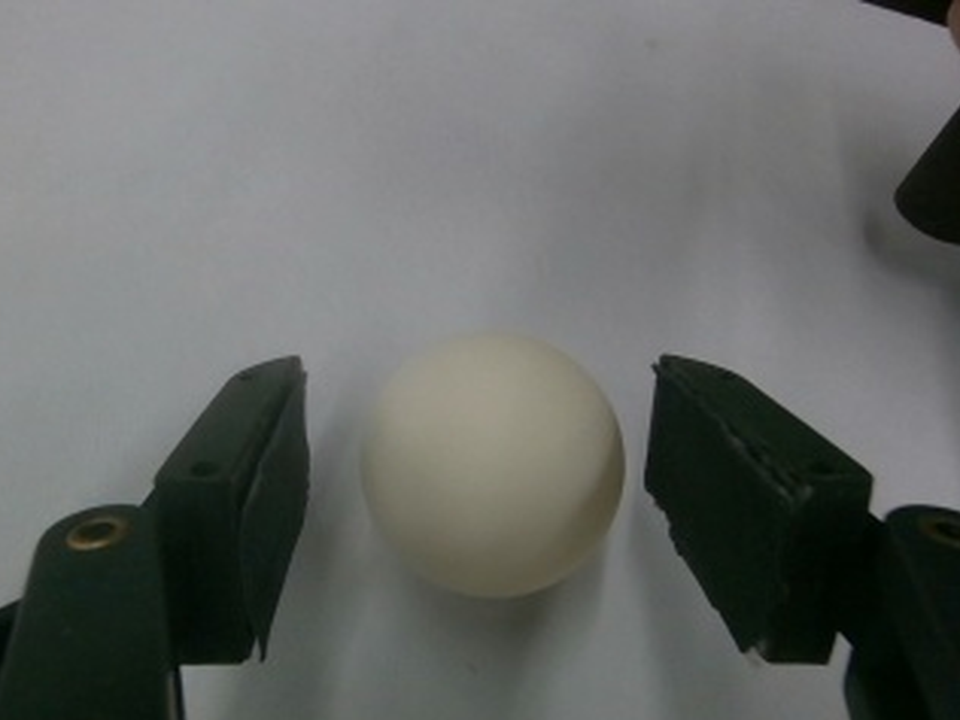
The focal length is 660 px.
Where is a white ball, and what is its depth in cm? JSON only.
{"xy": [490, 466], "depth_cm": 8.7}
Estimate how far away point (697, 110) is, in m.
0.207
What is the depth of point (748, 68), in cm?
22.6
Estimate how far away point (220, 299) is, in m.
0.141
